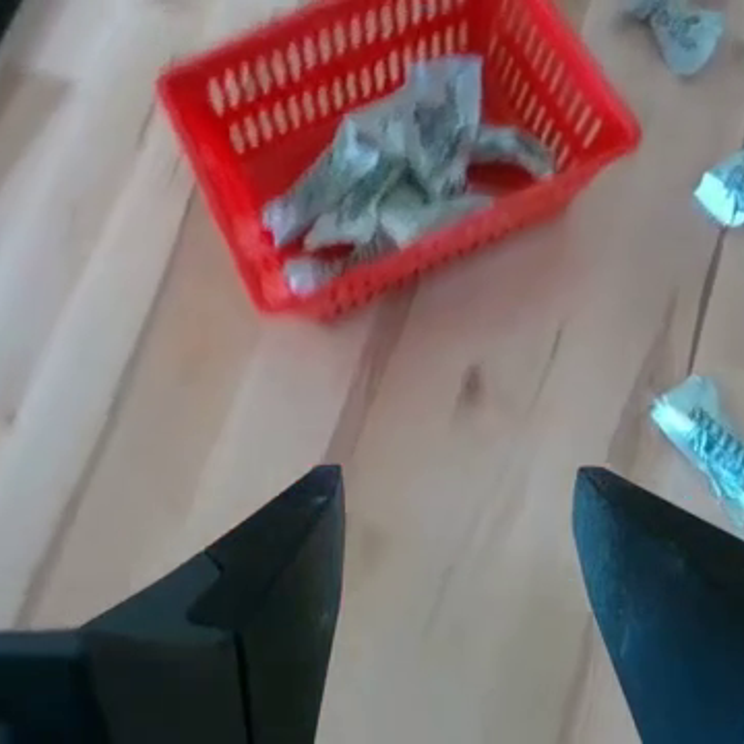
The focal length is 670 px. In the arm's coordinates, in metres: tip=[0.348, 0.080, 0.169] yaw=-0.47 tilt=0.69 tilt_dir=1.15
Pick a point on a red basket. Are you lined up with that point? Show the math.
Red basket: pixel (259, 96)
Going straight down, the gripper lands at: (444, 563)
Error right in the picture ≈ -0.075 m
Error up in the picture ≈ 0.186 m
Picture right, in the arm's axes = (cos(yaw), sin(yaw)) = (cos(-0.47), sin(-0.47)) = (0.892, -0.453)
Picture up, in the arm's axes = (-sin(yaw), cos(yaw)) = (0.453, 0.892)
Move = error right * picture right + error up * picture up = -0.075 * (0.892, -0.453) + 0.186 * (0.453, 0.892) = (0.017, 0.200) m
Target = tip + move = (0.348, 0.080) + (0.017, 0.200) = (0.365, 0.280) m
Distance to move = sqrt(0.017^2 + 0.200^2) = 0.201 m
Lined up (within 0.02 m)? 0.201 >= 0.02, so no
